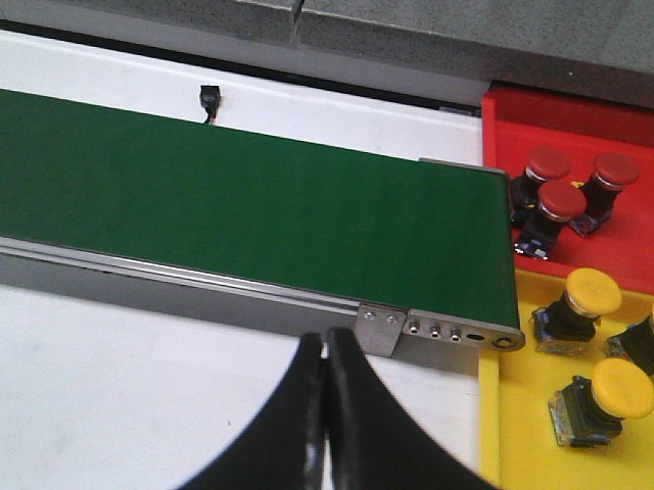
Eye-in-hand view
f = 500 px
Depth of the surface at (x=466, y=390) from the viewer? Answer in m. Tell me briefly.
Estimated at 0.382 m.

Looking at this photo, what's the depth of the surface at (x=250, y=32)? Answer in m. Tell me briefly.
Looks like 0.551 m.

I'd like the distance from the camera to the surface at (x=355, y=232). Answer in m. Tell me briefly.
Somewhere near 0.381 m.

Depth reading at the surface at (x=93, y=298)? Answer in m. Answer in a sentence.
I'd estimate 0.403 m.

